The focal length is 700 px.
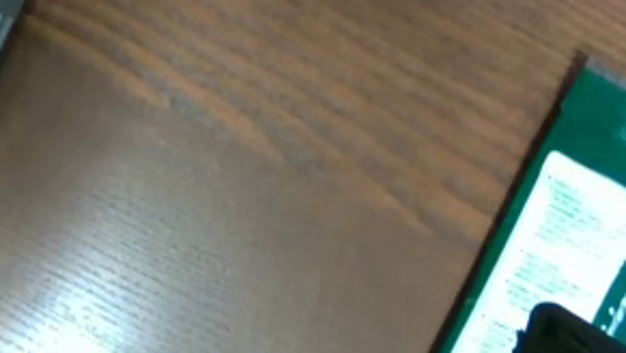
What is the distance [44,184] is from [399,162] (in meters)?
0.16

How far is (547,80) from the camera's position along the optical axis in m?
0.34

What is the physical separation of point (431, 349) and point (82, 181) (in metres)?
0.18

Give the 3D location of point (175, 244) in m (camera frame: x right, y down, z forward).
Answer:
(-0.064, 0.031, 0.324)

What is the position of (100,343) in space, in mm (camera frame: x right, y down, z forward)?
(-99, 76, 324)

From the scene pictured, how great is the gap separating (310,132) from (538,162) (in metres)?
0.10

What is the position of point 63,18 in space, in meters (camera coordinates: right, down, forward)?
(-0.115, -0.072, 0.306)

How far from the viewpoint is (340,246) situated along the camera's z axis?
1.093 ft

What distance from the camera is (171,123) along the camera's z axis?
0.32m

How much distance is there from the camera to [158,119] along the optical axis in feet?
1.04

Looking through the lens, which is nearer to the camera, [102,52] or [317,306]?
[102,52]

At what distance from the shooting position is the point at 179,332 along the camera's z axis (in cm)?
32.8

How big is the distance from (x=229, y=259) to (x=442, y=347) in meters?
0.11

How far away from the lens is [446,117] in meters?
0.33

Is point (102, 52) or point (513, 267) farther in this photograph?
point (513, 267)

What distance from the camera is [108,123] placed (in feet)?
1.03

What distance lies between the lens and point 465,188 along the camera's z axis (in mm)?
338

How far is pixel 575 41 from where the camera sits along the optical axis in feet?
1.11

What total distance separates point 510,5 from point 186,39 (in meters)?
0.15

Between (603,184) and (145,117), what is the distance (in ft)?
0.69
